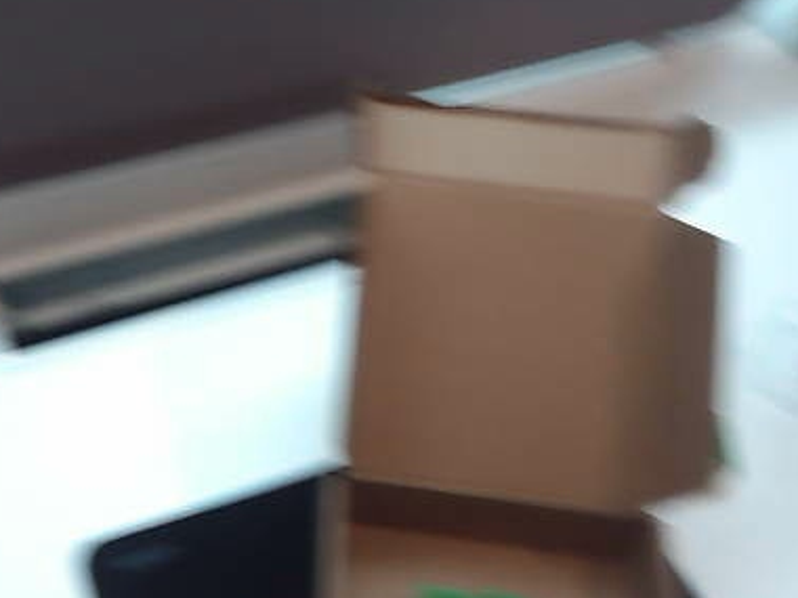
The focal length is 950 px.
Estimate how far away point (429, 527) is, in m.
0.617
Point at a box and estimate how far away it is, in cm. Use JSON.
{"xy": [530, 397], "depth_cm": 59.1}
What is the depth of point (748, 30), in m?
1.000
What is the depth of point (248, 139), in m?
0.795
